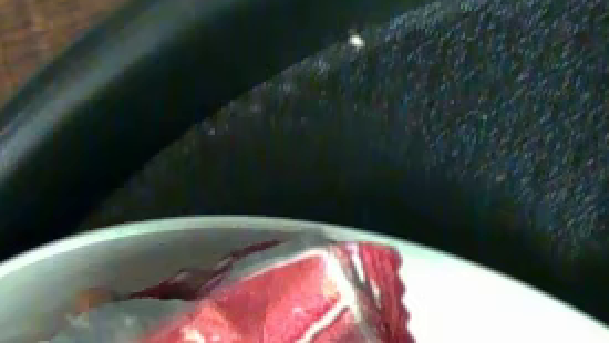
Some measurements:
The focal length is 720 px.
depth to the spot at (224, 321): 0.098 m.
estimated 3D distance, the spot at (390, 206) to the spot at (242, 60): 0.032 m.
3D dist the spot at (36, 169) to the spot at (328, 217): 0.046 m.
the spot at (359, 94) depth from viewpoint: 0.113 m.
depth reading for the spot at (27, 151): 0.110 m.
the spot at (242, 60) depth value: 0.110 m.
the spot at (328, 217) z distance from camera: 0.117 m.
